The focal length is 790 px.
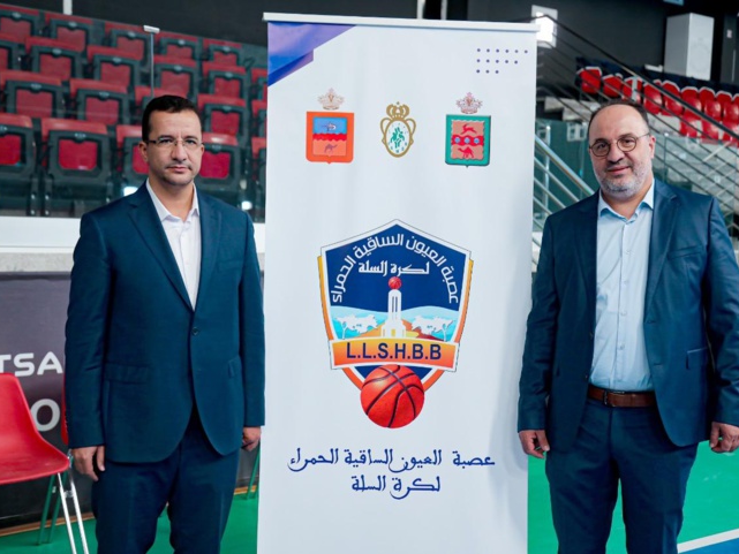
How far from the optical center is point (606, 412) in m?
2.24

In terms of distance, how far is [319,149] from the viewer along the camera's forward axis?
2.64 meters

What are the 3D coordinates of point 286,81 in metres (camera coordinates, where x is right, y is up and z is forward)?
(-0.27, 0.65, 2.61)

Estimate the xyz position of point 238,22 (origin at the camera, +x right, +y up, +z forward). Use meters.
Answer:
(-1.64, 3.18, 9.91)

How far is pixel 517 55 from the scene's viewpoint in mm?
2593

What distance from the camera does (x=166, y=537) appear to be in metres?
3.71

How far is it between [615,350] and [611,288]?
0.18m

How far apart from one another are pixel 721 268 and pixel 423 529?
127 centimetres

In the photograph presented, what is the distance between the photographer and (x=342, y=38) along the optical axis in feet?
8.57

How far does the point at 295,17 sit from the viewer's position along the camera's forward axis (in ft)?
8.42

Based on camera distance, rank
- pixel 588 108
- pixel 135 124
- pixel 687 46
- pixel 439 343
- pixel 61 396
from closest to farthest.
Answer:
pixel 439 343 < pixel 61 396 < pixel 135 124 < pixel 588 108 < pixel 687 46

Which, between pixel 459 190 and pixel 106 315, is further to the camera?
pixel 459 190

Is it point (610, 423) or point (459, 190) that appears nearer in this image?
point (610, 423)

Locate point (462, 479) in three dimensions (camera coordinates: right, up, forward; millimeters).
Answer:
(315, -684, 2658)

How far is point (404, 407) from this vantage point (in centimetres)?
265

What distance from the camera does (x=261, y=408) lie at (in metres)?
2.34

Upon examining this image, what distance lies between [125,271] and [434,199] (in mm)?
1053

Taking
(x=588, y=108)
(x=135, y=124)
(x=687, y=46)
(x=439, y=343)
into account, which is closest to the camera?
(x=439, y=343)

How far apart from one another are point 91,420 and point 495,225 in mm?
1387

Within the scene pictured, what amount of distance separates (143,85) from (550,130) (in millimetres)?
2951

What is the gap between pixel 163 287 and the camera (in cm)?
209

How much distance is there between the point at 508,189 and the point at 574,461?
906mm

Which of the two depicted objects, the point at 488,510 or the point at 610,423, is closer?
the point at 610,423
